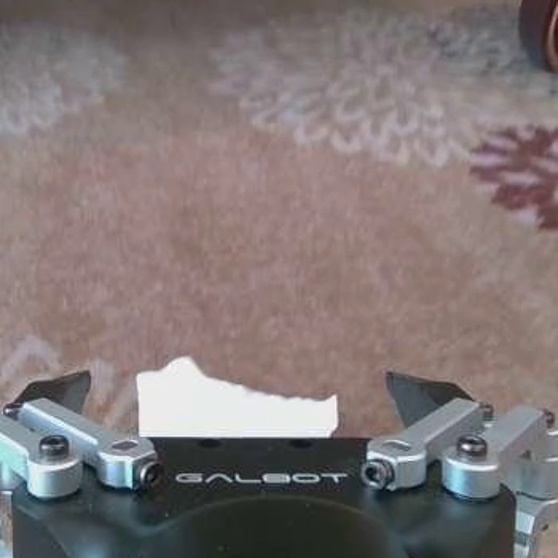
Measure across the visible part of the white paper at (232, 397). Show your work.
Actual span ≈ 12.6 cm
Edge pixels: (139, 396), (336, 400)
Apparent span = √((336 - 139)² + (400 - 396)²) = 197 px
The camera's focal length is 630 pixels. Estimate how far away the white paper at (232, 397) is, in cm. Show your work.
Depth = focal length × actual span / apparent span = 630 × 12.6 / 197 = 40.3 cm
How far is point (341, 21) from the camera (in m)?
0.934
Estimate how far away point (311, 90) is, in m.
0.756
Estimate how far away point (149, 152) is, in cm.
64.4
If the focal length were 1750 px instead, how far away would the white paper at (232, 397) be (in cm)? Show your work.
Depth = focal length × actual span / apparent span = 1750 × 12.6 / 197 = 111.9 cm
